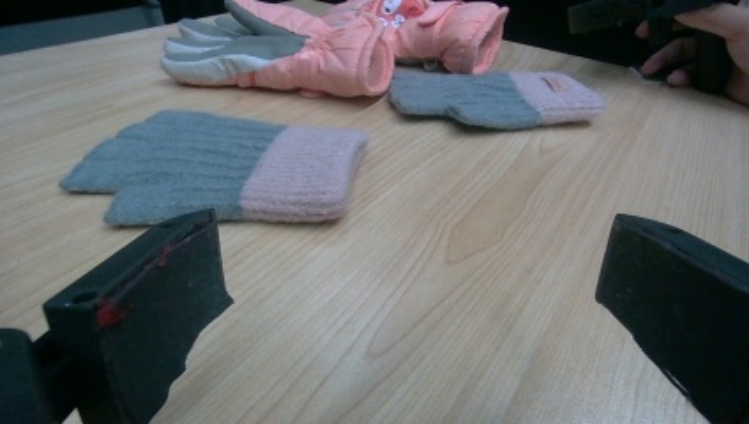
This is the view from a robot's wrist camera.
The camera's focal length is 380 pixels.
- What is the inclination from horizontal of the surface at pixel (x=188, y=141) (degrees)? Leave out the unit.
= 2
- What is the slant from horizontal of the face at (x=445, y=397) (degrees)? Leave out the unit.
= 0
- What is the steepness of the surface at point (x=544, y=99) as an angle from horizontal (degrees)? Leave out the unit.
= 7
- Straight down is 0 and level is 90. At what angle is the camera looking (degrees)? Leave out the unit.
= 51
